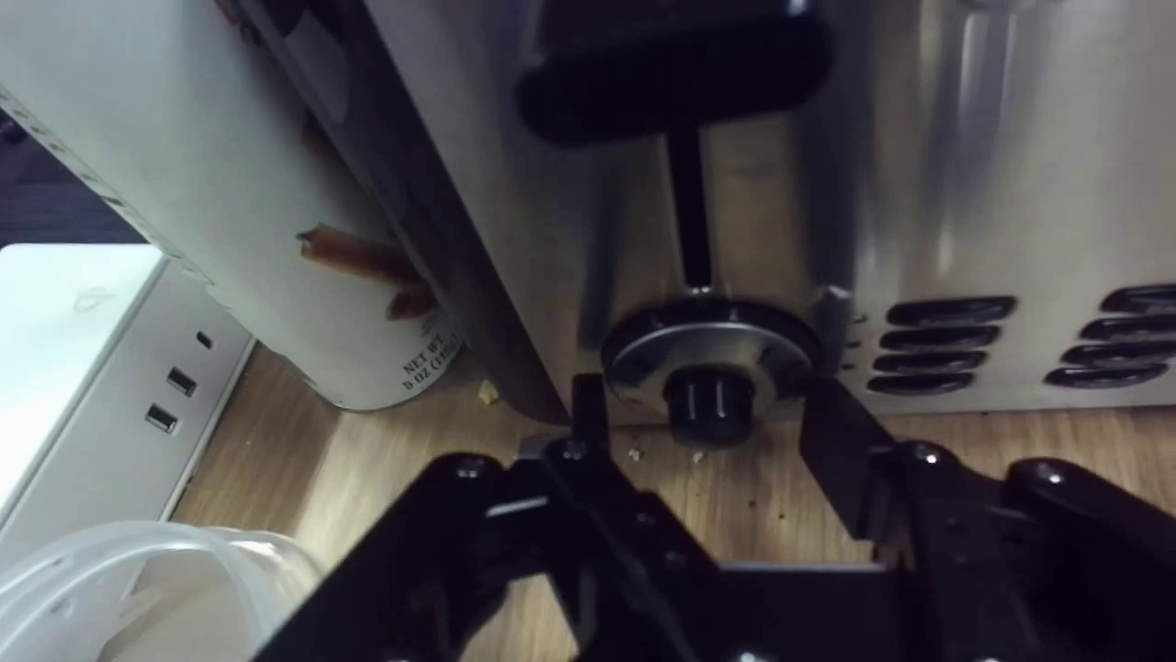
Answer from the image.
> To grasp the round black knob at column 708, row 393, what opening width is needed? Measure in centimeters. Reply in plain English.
The physical width of the round black knob at column 708, row 393 comes out to 1.9cm.
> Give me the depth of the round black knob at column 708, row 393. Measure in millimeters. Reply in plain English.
The round black knob at column 708, row 393 lies at roughly 151mm from the camera.
